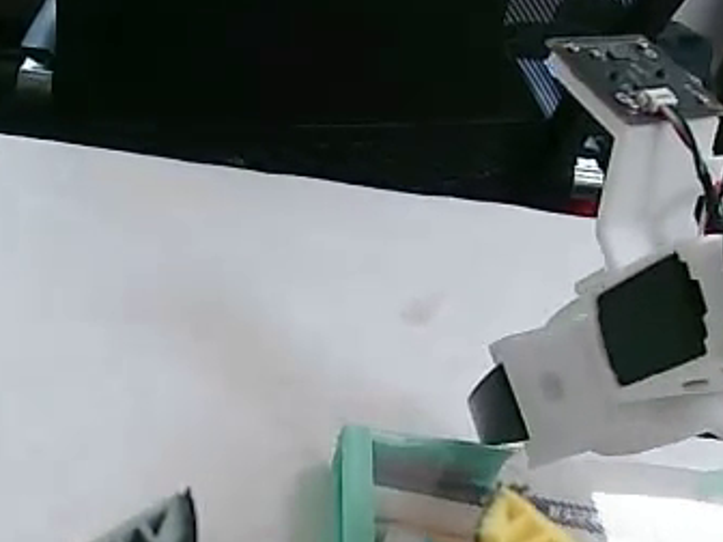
### Pixel (468, 467) and pixel (532, 263): which is further from the camera?
pixel (532, 263)

### Depth reading at pixel (194, 381)? Report lengths in cm. Roughly is fine. Number only.
38

### From the camera, how far is pixel (123, 343)? Report lengths in cm. Roughly is fine. Number only.
39

